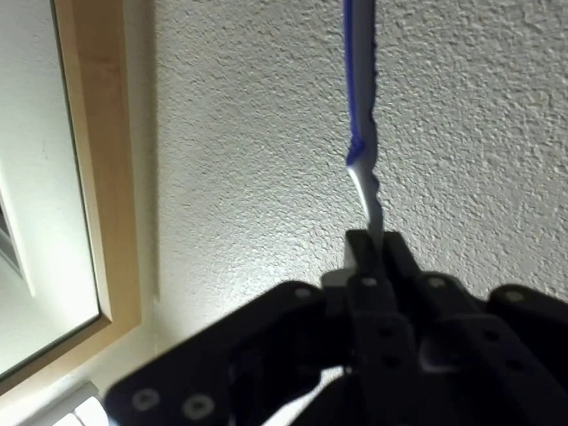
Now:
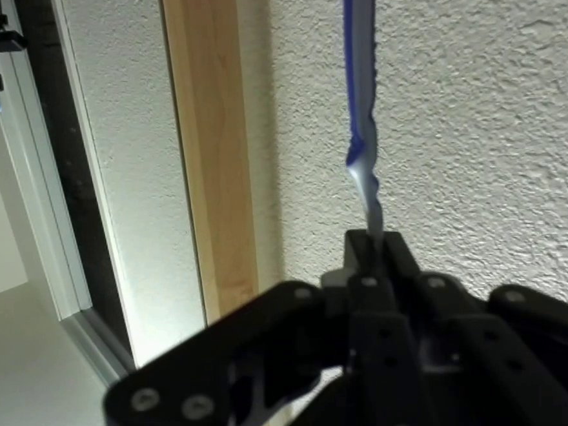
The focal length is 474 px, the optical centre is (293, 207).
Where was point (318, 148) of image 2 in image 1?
out of view
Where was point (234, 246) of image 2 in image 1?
[98, 15]
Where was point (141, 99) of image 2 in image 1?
out of view
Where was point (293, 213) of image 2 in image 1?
out of view
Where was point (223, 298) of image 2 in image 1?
[85, 73]
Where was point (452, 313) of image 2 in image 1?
on the gripper
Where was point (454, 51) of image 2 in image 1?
out of view
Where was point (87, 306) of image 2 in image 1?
out of view
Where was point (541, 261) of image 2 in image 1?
[389, 32]
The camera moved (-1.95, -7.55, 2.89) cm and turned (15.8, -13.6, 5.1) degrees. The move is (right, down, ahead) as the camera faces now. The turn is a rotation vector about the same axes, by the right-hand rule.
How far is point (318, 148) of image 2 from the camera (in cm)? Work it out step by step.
Same point in image 1: out of view, so can't triangulate
Estimated depth ≈ 44.2 cm
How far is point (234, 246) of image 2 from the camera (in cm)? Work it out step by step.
Same point in image 1: (98, 15)
Lens distortion: small
Corrected for the turn = (98, 15) rotated by (-15.8, 13.6, -5.1) degrees = (220, 174)
Parallax in y = 174 − 246 = -72 px
Pixels from centre = 174 − 207 = -33 px
Depth = (focal length × move down − pixels from centre × move ahead) ÷ parallax = (474 × (-7.55) − (-33) × 2.89) ÷ (-72) = (-3578.7 − (-95.37)) ÷ (-72) = -3483.33 ÷ (-72) = 48.4 cm
